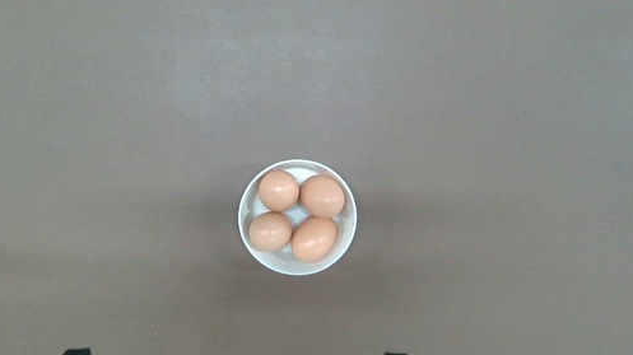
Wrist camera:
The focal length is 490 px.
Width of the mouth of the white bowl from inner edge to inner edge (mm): 108
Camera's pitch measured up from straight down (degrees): 8
